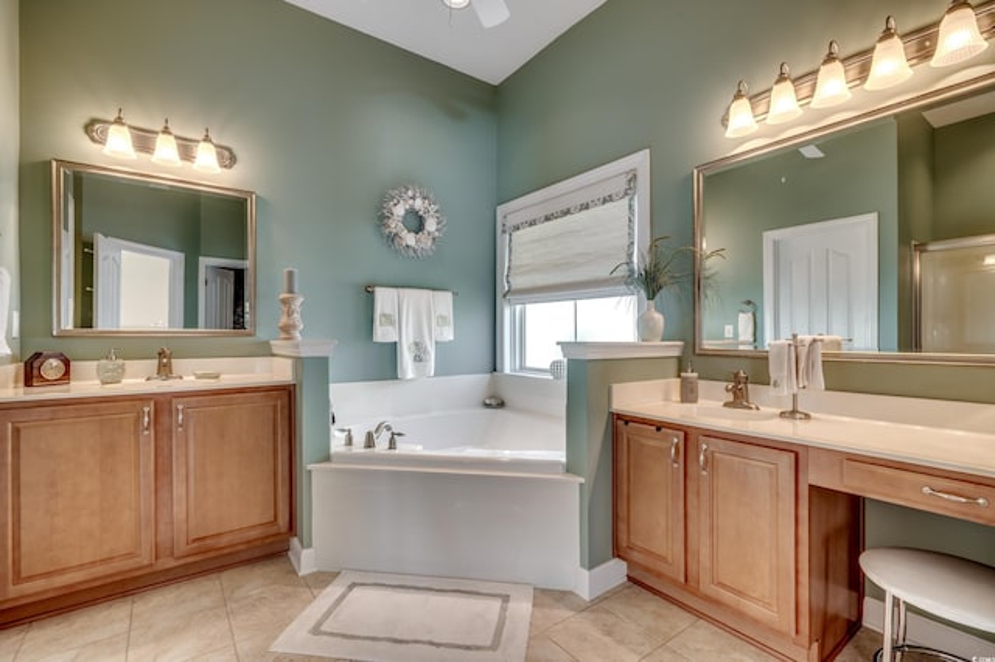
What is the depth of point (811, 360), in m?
1.84
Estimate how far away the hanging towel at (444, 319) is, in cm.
346.5
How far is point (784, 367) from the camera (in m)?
1.86
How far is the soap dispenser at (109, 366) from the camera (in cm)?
222.1
